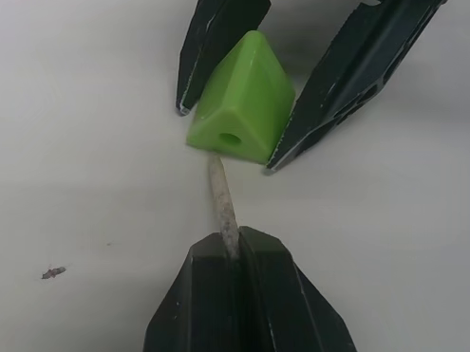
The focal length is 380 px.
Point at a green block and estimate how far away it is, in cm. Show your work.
Position in the image: (245, 105)
Edges: (228, 154), (267, 42)
Span in pixels = √((267 - 228)² + (154 - 42)²) = 119 px
True span ≈ 3.7 cm
Distance from the camera = focal length × true span / span in pixels = 380 × 3.7 / 119 = 11.8 cm
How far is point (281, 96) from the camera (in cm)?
12.3
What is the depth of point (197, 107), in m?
0.139
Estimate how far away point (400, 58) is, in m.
0.107
